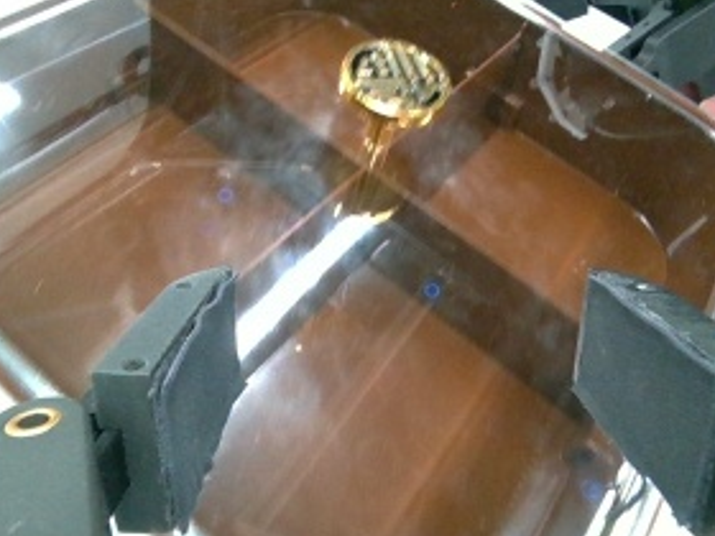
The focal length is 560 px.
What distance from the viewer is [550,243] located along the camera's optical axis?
24.4 cm

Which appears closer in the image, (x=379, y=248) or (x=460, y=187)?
(x=379, y=248)

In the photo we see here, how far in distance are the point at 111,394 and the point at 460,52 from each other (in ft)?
0.82

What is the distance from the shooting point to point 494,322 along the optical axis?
0.702 ft

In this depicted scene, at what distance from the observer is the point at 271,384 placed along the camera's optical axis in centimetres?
19.5

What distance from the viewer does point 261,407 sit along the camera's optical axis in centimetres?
19.0

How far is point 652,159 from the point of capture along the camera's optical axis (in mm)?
242

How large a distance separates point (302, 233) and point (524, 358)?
0.322ft

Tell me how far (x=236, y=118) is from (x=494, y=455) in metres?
0.17

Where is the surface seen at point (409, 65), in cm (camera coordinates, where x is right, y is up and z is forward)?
(1.6, 6.0, 16.5)

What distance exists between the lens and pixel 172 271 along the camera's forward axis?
21.0 centimetres

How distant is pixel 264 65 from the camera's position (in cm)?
27.7

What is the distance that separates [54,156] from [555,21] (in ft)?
0.72

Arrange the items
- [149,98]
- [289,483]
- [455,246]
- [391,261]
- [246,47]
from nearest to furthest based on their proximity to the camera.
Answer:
[289,483] → [455,246] → [391,261] → [149,98] → [246,47]

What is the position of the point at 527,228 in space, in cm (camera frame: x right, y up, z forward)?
(7.6, 1.8, 24.7)

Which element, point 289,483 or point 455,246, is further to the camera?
point 455,246

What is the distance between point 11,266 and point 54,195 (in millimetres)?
34

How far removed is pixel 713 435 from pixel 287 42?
27.3 centimetres

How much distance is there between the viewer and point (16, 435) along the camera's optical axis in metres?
0.06

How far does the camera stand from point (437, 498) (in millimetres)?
184

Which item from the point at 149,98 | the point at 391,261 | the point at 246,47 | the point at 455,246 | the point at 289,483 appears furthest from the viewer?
the point at 246,47

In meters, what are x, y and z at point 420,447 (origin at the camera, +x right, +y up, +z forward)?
(0.022, -0.063, 0.193)

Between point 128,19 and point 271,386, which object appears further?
point 128,19
